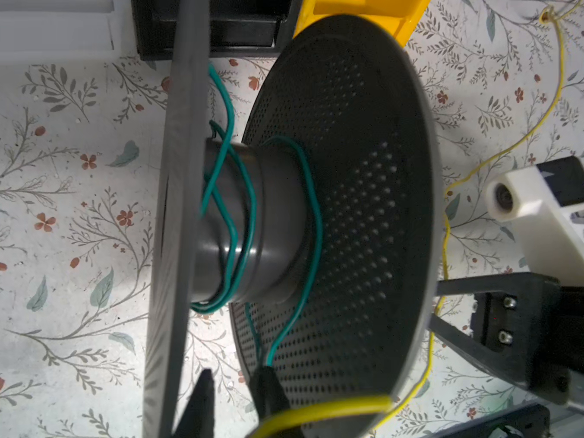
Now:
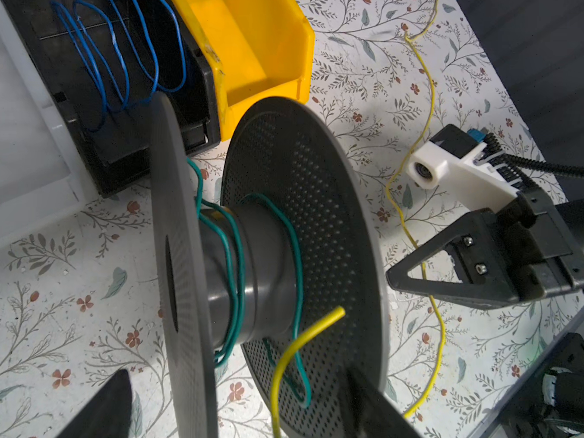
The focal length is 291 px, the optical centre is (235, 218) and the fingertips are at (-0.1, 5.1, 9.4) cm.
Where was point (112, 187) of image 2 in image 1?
[153, 51]
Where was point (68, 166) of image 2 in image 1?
[114, 3]
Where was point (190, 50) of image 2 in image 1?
out of view
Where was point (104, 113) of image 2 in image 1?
out of view
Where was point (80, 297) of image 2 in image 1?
[85, 153]
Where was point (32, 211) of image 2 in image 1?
[62, 38]
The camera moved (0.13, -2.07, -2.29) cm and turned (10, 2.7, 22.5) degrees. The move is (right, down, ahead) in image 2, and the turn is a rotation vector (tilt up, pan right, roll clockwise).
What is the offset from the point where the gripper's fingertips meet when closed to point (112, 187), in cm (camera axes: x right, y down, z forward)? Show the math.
In image 1: (153, 51)
Lens distortion: small, but non-square pixels can throw off triangulation
Depth ≈ 24.1 cm
Right of the camera ≈ -10.2 cm
Down from the camera ≈ -2.4 cm
Offset = (right, down, depth) - fingertips = (-10.2, -2.4, 24.1) - (-0.1, 5.1, 9.4) = (-10.1, -7.5, 14.7) cm
Between the fingers? no
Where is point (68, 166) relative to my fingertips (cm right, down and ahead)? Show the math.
In image 1: (114, 3)
Lens distortion: small, but non-square pixels can throw off triangulation
Depth ≈ 21.4 cm
Right of the camera ≈ -12.3 cm
Down from the camera ≈ -3.6 cm
Offset = (right, down, depth) - fingertips = (-12.3, -3.6, 21.4) - (-0.1, 5.1, 9.4) = (-12.2, -8.7, 12.0) cm
Between the fingers? no
